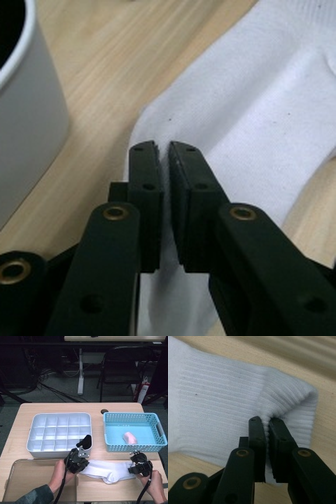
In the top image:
The point at (2, 188) is at a depth of 4.6 in.
From the viewpoint of this photo, the point at (94, 103) is 6.7 in away.
The point at (11, 111) is at a depth of 3.8 in.
The point at (198, 32) has a depth from the camera of 7.5 in.
